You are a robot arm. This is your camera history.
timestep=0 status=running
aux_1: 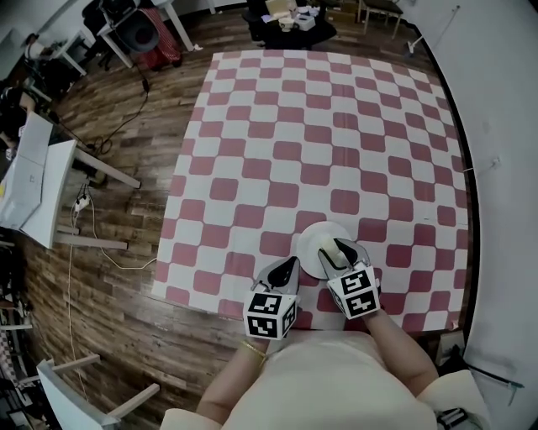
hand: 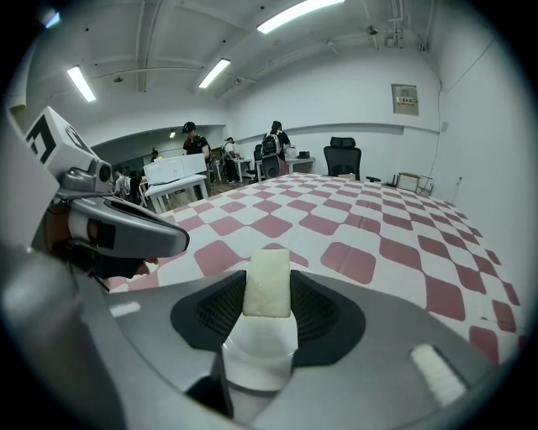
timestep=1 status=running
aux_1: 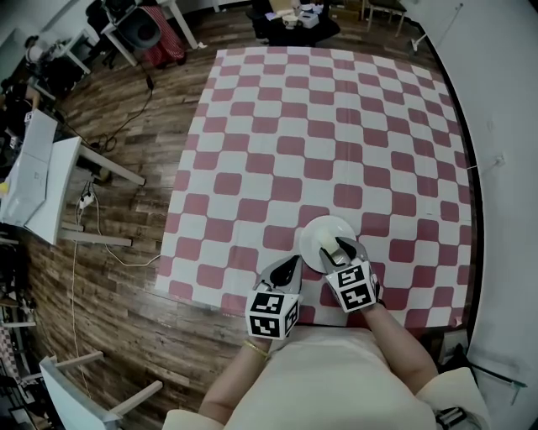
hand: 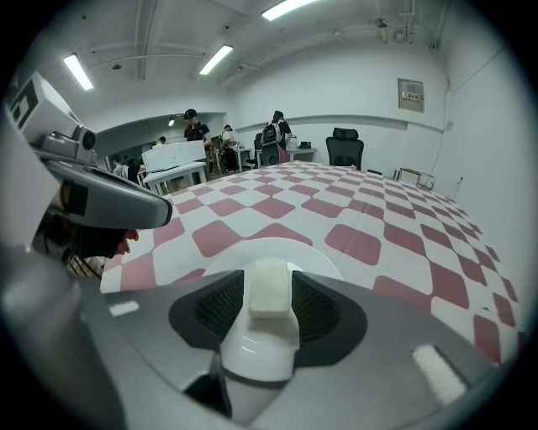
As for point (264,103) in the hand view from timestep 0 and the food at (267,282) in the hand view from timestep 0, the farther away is point (264,103) in the hand view from timestep 0.
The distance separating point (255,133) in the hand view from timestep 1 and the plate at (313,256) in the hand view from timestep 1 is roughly 4.21 m.
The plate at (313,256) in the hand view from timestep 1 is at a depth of 0.15 m.
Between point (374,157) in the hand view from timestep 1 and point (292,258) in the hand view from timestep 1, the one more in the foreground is point (292,258) in the hand view from timestep 1.
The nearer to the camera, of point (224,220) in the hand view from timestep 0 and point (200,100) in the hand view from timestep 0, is point (224,220) in the hand view from timestep 0.
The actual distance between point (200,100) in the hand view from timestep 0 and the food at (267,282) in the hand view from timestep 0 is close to 5.20 m.
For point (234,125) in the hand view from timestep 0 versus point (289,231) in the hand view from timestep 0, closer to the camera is point (289,231) in the hand view from timestep 0.
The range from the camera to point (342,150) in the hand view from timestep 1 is 1.44 m.
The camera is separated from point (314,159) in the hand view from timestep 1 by 2.72 m.
